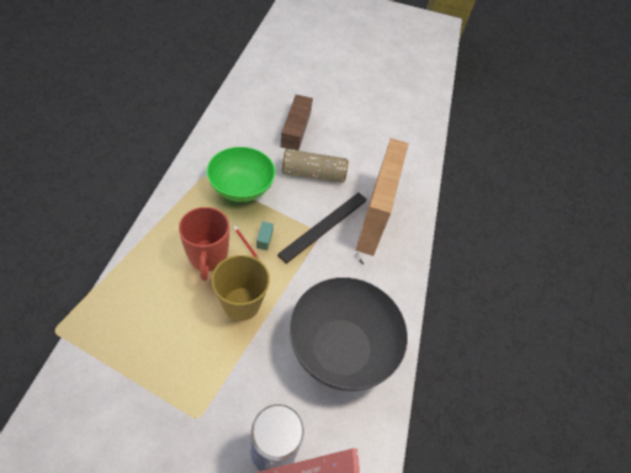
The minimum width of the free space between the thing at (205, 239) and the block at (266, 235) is 5.0 centimeters.
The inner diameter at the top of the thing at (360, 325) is 18.0 centimeters.
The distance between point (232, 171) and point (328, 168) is 19.9 centimeters.
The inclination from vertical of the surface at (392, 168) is 90°.
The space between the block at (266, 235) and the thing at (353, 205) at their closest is 2.1 centimeters.
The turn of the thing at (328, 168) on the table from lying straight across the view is 6°.
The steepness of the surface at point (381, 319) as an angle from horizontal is 54°.
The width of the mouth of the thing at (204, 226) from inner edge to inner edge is 7.7 centimeters.
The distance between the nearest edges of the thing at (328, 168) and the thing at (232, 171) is 2.2 centimeters.
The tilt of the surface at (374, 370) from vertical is 44°.
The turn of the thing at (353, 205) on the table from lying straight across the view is 46°.
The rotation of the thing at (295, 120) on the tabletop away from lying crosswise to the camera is 79°.
